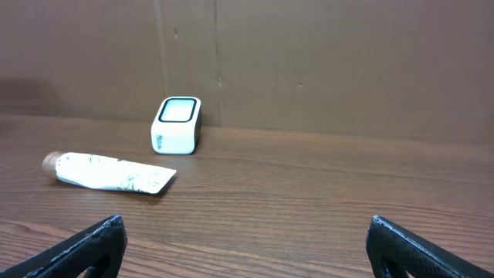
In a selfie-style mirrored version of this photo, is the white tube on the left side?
no
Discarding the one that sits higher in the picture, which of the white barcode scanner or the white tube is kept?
the white tube
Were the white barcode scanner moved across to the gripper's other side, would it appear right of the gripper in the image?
yes
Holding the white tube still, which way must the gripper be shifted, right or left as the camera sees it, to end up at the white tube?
left
